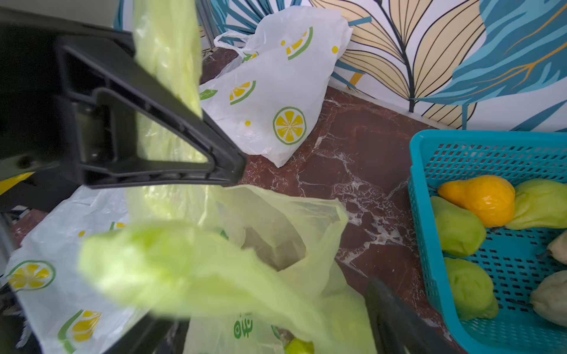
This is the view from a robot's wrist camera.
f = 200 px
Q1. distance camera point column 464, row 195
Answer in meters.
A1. About 0.316 meters from the camera.

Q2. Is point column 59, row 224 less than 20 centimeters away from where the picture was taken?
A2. No.

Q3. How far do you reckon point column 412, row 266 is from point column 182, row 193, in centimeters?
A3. About 36.5 centimeters, straight-line.

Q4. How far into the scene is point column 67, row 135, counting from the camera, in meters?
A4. Somewhere near 0.092 meters.

